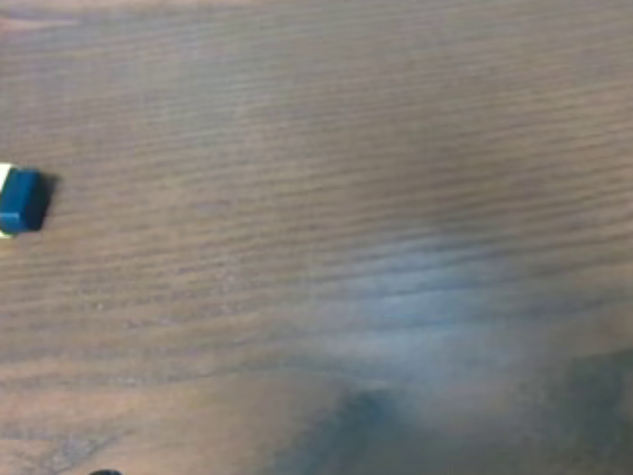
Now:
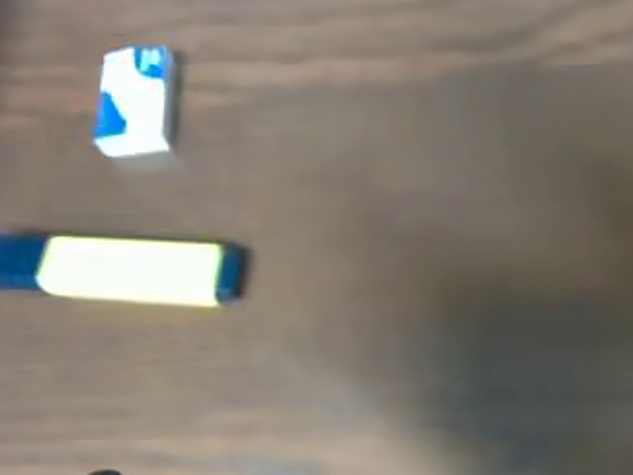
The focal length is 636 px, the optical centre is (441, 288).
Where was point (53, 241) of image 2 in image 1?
out of view
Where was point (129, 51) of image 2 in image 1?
out of view
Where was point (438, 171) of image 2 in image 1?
[291, 88]
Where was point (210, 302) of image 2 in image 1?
out of view
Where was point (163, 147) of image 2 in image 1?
out of view
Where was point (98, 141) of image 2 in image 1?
out of view
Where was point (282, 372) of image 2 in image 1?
[84, 313]
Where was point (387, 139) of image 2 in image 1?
[232, 59]
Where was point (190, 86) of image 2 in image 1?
out of view
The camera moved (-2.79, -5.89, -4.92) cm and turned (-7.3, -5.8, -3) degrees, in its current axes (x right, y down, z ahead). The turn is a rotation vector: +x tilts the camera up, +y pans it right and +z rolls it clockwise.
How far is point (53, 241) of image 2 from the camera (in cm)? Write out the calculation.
In image 1: out of view, so can't triangulate
Depth by eye ~ 27.7 cm
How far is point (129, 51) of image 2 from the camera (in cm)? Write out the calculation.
In image 1: out of view, so can't triangulate
Depth by eye ~ 30.8 cm
